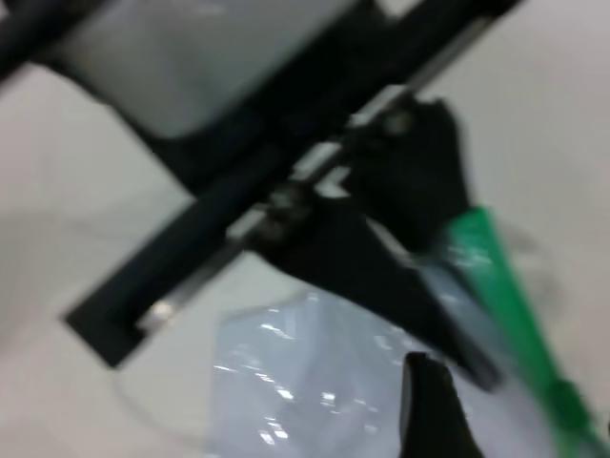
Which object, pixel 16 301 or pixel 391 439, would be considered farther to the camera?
pixel 16 301

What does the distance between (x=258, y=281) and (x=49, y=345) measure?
131 mm

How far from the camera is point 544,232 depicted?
0.276 m

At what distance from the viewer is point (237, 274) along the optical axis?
0.322 meters

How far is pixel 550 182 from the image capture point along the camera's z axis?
28.7cm

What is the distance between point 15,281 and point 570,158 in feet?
1.084

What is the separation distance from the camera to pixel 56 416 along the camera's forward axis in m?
0.317

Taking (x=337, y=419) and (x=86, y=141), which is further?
(x=86, y=141)

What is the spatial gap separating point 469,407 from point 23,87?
0.409 metres

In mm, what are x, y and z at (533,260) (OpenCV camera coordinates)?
(108, 13, 271)

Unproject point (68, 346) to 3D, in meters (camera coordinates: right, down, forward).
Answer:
(-0.133, 0.065, 0.335)

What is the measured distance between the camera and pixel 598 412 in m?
0.232

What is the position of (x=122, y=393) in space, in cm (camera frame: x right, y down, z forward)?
(-9.4, 8.5, 31.1)

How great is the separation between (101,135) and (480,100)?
0.254 m

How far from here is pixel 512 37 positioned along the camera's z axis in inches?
13.33

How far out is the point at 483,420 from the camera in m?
0.243

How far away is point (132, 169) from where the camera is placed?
385mm

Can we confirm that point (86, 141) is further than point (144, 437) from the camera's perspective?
Yes

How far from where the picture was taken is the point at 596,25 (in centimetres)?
32.4

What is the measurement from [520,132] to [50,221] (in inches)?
11.63
